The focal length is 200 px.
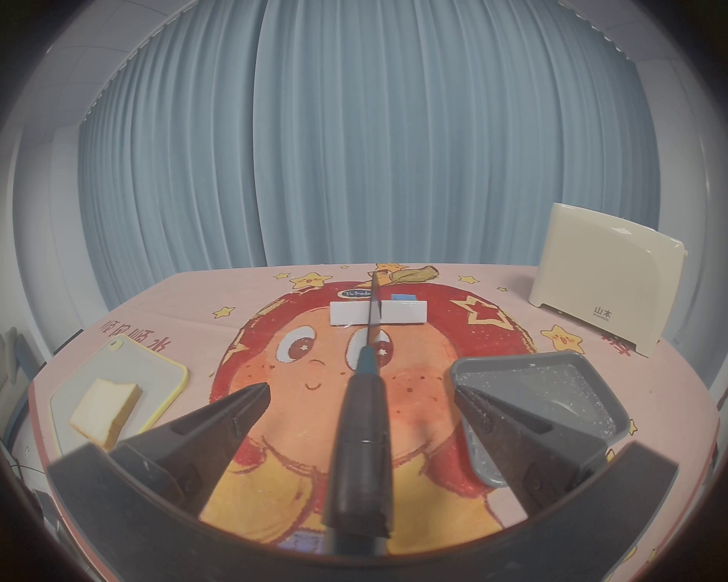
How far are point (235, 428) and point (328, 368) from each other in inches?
4.55

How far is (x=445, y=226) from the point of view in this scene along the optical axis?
2.869ft

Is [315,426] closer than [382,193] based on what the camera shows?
Yes

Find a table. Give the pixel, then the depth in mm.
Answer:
(228, 291), 342 mm

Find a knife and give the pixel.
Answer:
[364,448]

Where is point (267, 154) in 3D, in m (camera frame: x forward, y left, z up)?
(0.754, 0.452, 0.639)

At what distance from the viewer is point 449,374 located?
16.0 cm

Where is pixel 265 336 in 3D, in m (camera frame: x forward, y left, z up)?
(0.218, 0.117, -0.055)

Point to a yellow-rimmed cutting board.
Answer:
[147, 363]

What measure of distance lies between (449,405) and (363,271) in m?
0.31

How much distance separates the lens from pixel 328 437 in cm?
11.5

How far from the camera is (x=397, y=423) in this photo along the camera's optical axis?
0.405 feet

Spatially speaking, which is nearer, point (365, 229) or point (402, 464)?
point (402, 464)

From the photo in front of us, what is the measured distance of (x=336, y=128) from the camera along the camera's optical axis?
709 mm

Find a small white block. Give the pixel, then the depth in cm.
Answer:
[345, 312], 23.3 cm

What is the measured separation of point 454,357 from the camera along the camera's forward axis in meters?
0.18

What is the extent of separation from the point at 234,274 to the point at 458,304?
0.49 metres

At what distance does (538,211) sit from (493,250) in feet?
1.12

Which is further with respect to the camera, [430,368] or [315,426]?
[430,368]

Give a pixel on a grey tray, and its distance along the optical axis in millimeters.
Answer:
[531,361], 145 millimeters

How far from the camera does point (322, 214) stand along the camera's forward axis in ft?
2.98

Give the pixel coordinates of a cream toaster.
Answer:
(606, 277)

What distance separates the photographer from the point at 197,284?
0.39 metres
